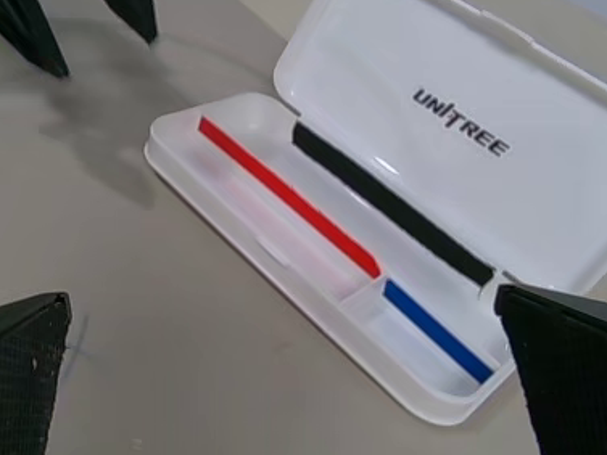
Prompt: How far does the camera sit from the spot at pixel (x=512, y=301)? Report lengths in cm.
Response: 10.2 centimetres.

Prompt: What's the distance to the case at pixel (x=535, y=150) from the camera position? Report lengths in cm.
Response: 28.7 centimetres.

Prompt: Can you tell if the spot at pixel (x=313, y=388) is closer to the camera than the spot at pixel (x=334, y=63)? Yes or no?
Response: Yes.

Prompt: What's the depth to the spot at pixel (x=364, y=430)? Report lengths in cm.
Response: 24.0 centimetres.

